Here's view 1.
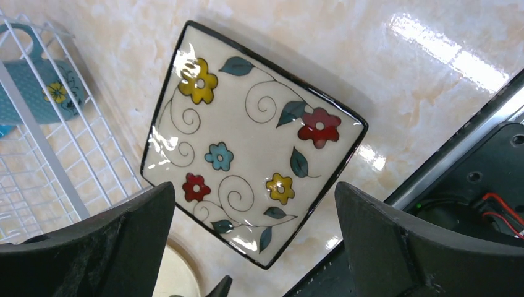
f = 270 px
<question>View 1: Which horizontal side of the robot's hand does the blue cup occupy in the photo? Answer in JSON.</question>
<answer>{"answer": "left"}</answer>
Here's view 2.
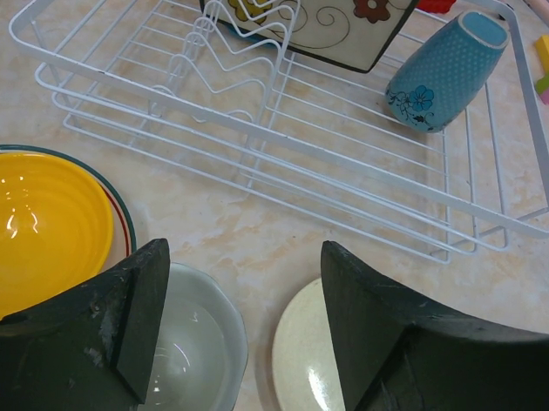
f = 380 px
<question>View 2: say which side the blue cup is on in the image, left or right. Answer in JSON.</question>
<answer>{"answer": "right"}</answer>
